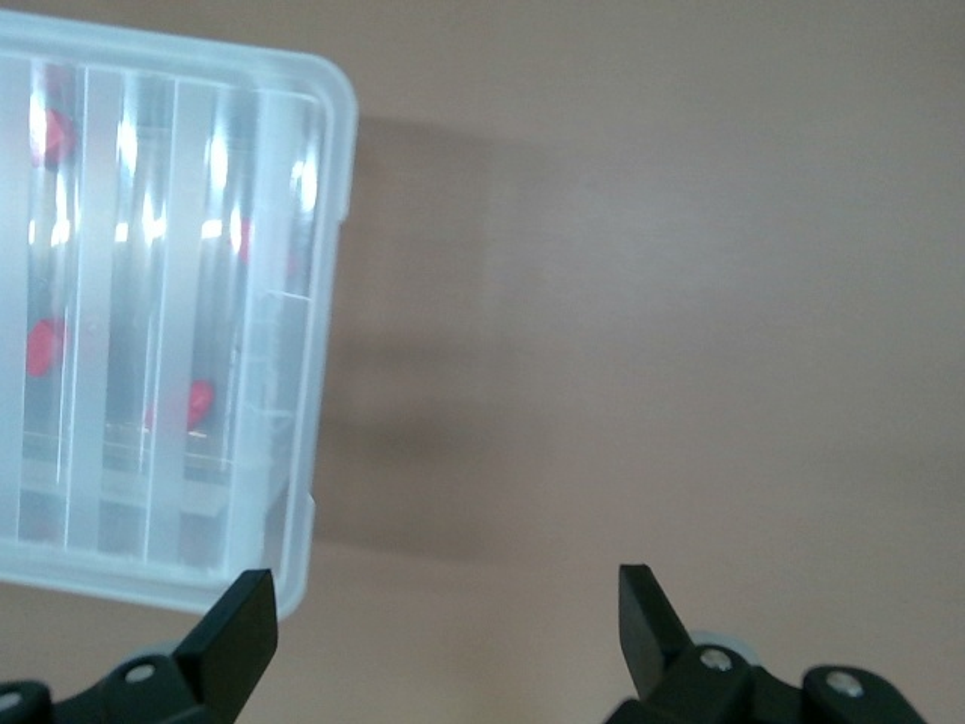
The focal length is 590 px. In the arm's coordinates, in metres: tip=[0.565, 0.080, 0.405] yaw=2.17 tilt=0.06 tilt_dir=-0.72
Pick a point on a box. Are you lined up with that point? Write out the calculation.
Box: pixel (175, 169)
Going straight down, the gripper lands at: (495, 370)
Error right in the image: about -0.204 m
Error up in the image: about 0.160 m
Image right, in the arm's axes = (cos(yaw), sin(yaw)) = (cos(2.17), sin(2.17)) = (-0.564, 0.826)
Image up, in the arm's axes = (-sin(yaw), cos(yaw)) = (-0.826, -0.564)
Move = error right * image right + error up * image up = -0.204 * (-0.564, 0.826) + 0.160 * (-0.826, -0.564) = (-0.017, -0.259) m
Goal = tip + move = (0.565, 0.080) + (-0.017, -0.259) = (0.548, -0.179) m
Distance to move = sqrt((-0.017)^2 + (-0.259)^2) = 0.260 m
Lined up (within 0.02 m)? 0.260 >= 0.02, so no
